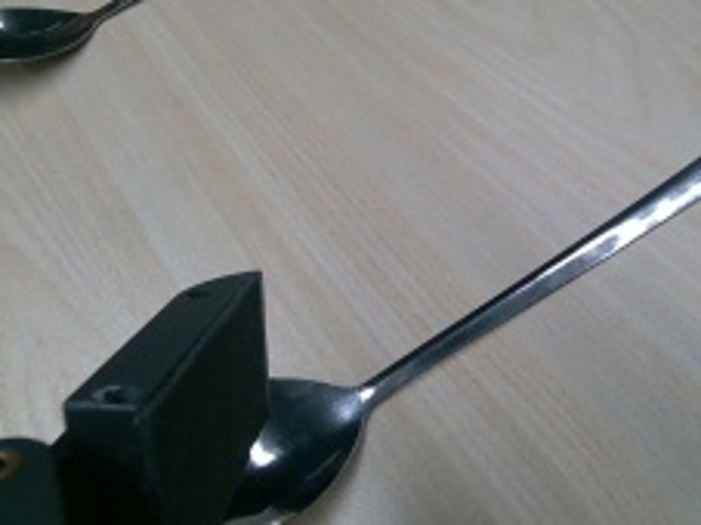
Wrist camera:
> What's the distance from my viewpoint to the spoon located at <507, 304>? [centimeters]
15.8 cm
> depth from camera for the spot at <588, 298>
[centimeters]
15.5 cm
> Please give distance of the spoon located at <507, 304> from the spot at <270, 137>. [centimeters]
8.8 cm
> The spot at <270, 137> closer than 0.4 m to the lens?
yep
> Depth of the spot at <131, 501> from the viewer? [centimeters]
7.0 cm
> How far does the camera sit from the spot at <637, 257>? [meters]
0.157 m
